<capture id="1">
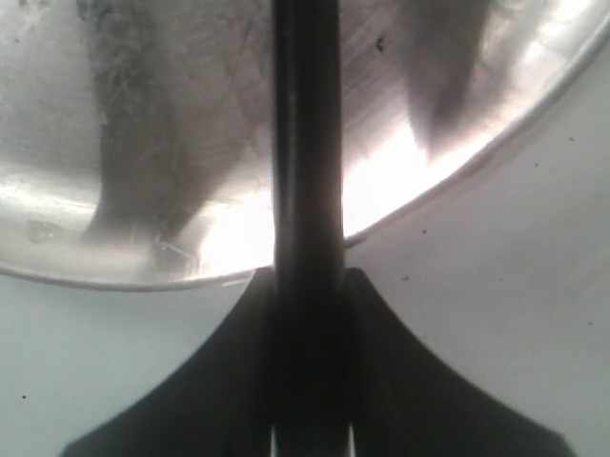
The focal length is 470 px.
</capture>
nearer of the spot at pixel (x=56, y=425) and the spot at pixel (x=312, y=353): spot at pixel (x=312, y=353)
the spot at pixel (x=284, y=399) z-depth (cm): 10.6
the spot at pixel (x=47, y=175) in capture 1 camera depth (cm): 14.3
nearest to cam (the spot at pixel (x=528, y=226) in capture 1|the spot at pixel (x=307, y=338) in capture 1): spot at pixel (x=307, y=338) in capture 1
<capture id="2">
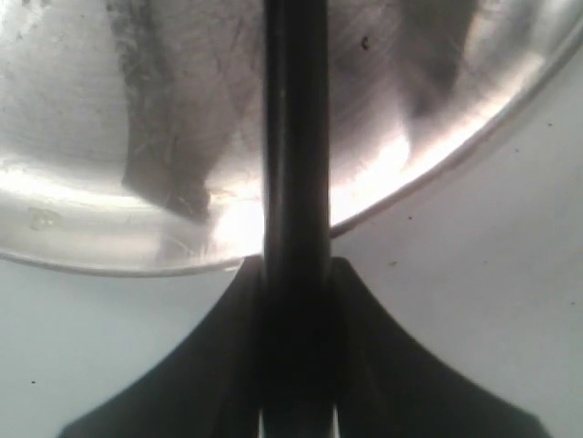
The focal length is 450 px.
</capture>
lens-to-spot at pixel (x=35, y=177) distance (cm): 14.6
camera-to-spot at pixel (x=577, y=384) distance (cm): 15.2
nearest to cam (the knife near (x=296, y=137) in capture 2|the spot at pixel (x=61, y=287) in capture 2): knife near (x=296, y=137) in capture 2
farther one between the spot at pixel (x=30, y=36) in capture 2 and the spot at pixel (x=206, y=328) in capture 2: spot at pixel (x=30, y=36) in capture 2
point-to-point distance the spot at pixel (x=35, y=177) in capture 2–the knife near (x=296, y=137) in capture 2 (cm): 9.3
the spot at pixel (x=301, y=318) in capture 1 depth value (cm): 10.5
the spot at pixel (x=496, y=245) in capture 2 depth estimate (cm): 14.1
